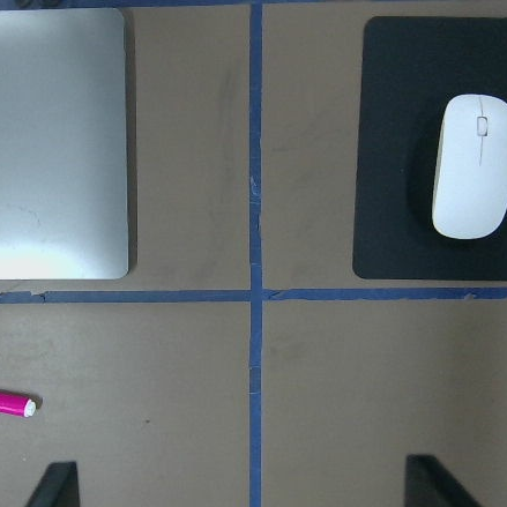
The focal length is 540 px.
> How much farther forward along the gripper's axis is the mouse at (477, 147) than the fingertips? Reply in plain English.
Moving straight along its axis, the tool tip reaches the level of the mouse at (477, 147) after 0.26 metres.
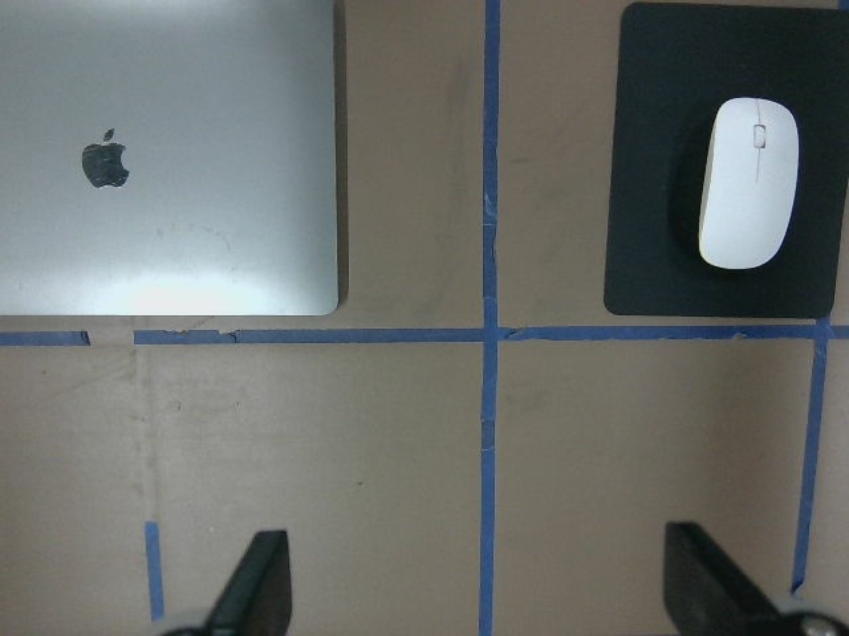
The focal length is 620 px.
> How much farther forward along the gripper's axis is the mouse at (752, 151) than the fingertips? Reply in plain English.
Moving straight along its axis, the tool tip reaches the level of the mouse at (752, 151) after 0.25 metres.
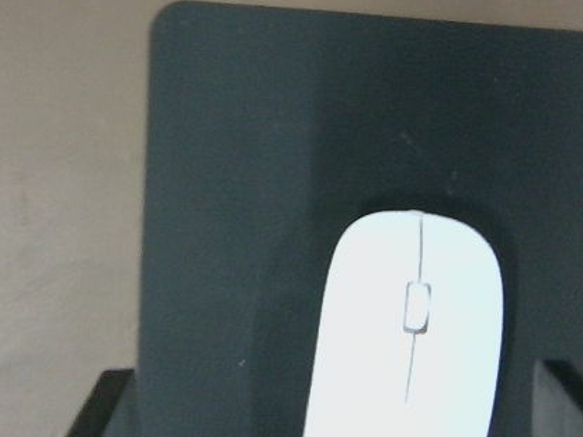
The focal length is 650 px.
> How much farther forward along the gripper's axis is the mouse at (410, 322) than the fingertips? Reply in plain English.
Moving straight along its axis, the tool tip reaches the level of the mouse at (410, 322) after 0.04 metres.
